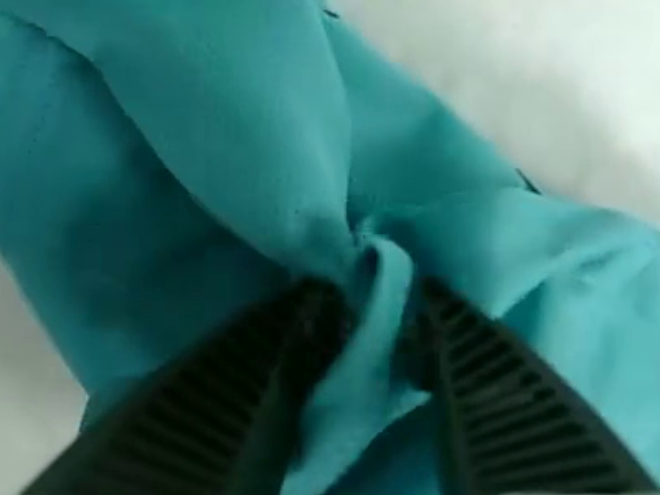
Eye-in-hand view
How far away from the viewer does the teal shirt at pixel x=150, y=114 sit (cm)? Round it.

14 cm.

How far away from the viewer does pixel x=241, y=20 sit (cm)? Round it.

13 cm.

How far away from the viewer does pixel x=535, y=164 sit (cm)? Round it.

15 cm.

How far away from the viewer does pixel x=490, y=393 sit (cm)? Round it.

10 cm.

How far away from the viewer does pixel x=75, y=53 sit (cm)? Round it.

14 cm.

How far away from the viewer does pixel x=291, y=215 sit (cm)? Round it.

13 cm.

